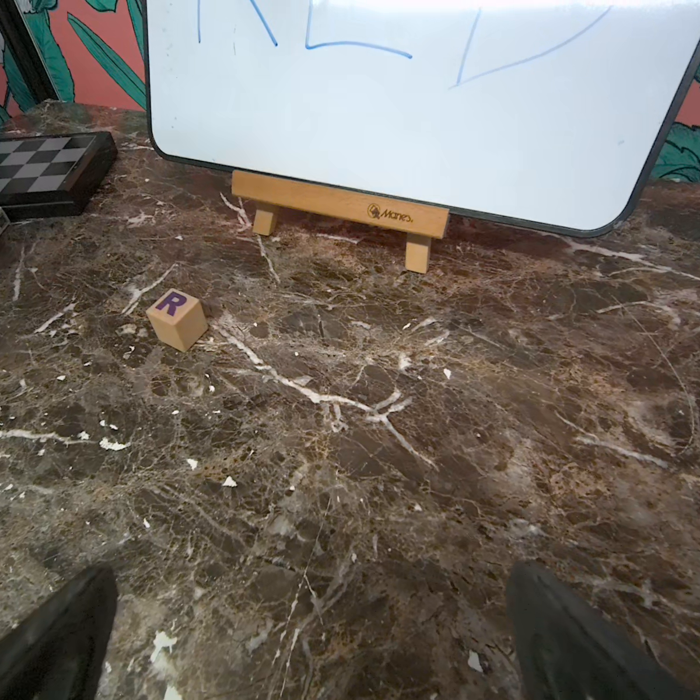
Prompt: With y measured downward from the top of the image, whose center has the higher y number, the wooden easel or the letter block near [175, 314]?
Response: the letter block

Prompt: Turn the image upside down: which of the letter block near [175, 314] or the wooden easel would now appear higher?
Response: the letter block

